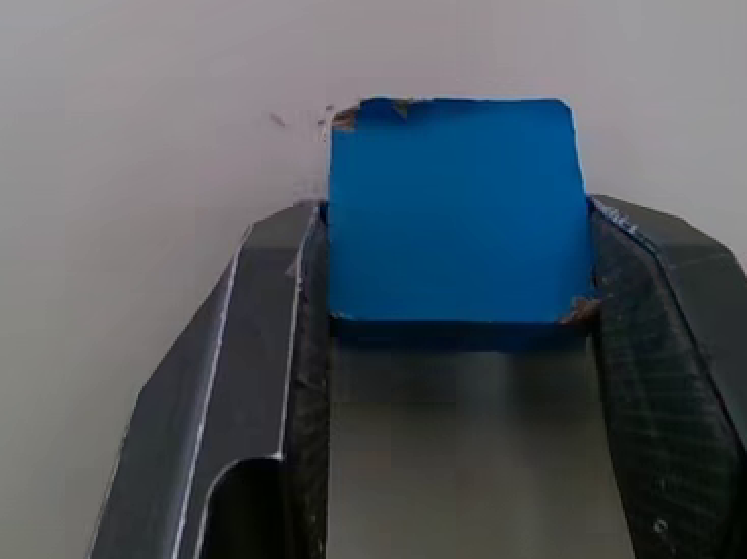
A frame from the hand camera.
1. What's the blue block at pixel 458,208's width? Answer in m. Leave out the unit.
0.030
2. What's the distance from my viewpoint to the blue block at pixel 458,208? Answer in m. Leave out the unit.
0.096
